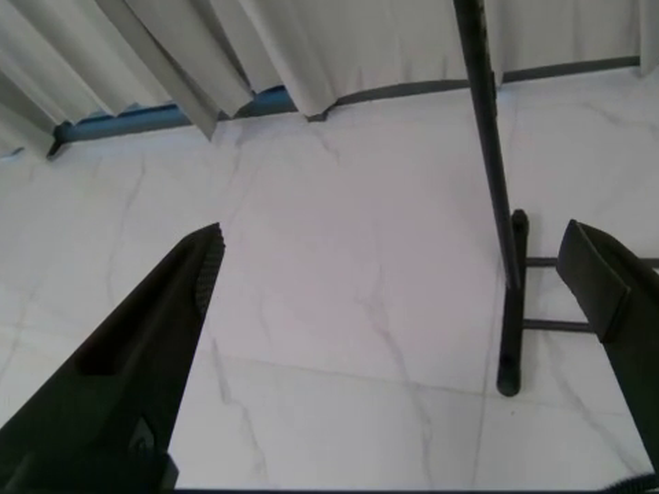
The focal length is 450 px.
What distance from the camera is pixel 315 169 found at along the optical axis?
1.374 m

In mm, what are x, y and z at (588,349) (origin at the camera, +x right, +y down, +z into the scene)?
(467, 185, 773)

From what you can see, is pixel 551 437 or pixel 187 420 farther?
pixel 187 420

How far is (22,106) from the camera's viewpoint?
1994mm

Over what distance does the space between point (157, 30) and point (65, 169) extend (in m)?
0.932

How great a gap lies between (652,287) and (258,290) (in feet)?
3.488

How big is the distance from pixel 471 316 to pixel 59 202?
1.710 metres

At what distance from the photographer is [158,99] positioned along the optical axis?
5.862 feet

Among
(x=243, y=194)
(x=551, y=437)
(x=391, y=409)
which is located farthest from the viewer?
(x=243, y=194)

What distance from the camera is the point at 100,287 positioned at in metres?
1.440

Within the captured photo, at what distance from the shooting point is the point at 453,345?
88.3cm

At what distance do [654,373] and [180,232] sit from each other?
1384 mm

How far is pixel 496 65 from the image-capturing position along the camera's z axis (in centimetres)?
118.3

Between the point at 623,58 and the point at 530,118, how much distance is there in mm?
279

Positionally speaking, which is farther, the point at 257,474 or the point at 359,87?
the point at 359,87

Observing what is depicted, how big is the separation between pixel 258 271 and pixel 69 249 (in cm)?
85.3

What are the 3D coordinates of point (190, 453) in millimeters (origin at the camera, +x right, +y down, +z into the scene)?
(-301, 449, 980)

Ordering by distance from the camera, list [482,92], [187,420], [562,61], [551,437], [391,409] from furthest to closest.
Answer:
[562,61], [187,420], [391,409], [551,437], [482,92]

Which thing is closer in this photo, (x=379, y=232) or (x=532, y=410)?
(x=532, y=410)

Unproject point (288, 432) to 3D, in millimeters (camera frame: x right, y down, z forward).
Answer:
(-82, 382, 916)

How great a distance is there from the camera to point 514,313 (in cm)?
82.8

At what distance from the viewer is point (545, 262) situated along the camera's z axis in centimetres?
89.0

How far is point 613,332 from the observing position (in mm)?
178
